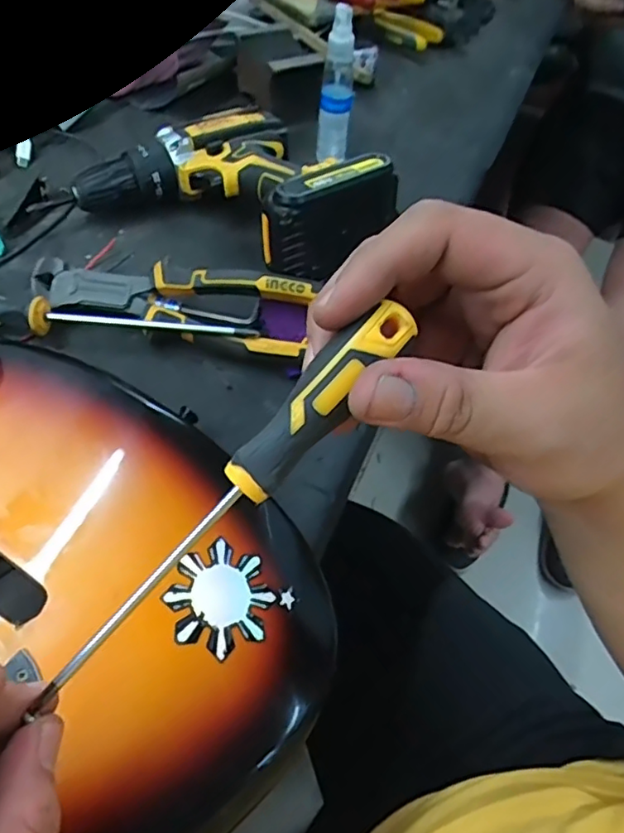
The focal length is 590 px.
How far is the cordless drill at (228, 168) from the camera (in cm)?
47.9
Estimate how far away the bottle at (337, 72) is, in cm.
54.9
